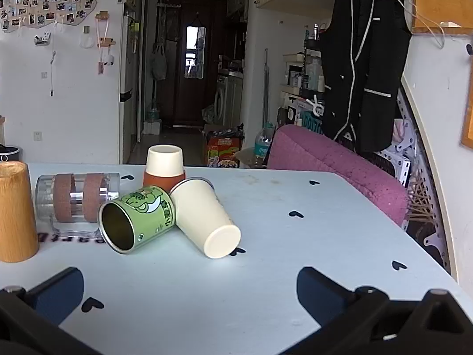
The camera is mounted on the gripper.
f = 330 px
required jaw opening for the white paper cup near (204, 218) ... 6.5 cm
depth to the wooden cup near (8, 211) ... 35.5 cm
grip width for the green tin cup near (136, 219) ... 6.9 cm
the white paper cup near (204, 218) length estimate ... 12.4 cm
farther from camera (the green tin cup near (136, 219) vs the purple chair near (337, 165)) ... the purple chair
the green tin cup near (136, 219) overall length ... 11.0 cm
